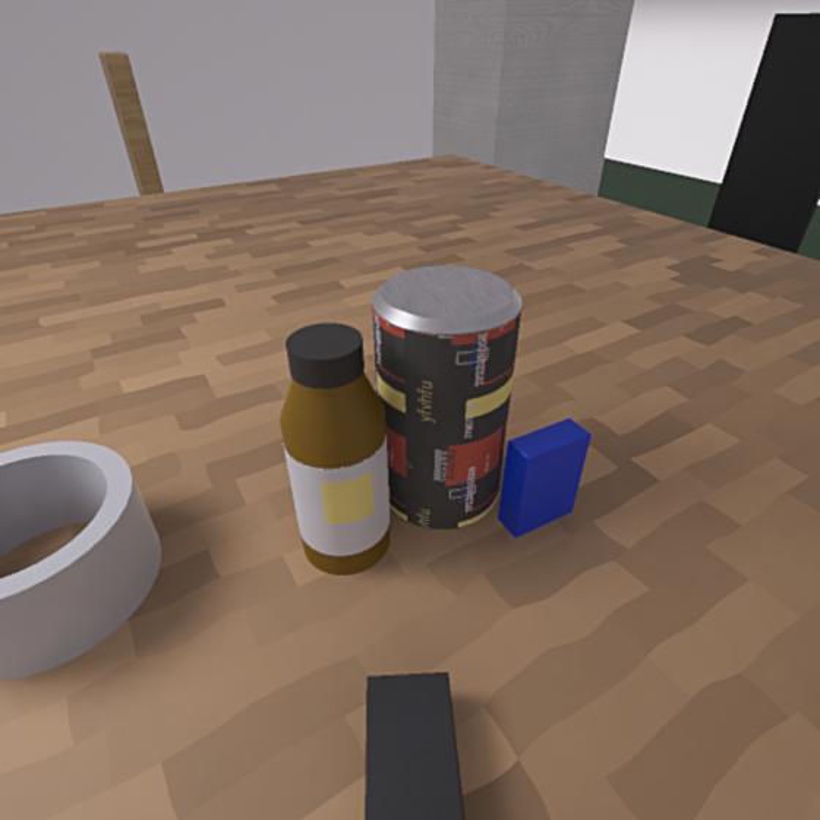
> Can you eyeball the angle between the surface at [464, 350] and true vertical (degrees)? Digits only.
0
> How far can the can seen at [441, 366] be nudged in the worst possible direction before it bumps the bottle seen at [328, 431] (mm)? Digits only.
5
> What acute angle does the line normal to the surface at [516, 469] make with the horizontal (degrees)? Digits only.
0
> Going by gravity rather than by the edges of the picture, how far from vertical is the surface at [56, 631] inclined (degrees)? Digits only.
0
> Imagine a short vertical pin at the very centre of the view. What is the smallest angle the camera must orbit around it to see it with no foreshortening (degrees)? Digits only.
36
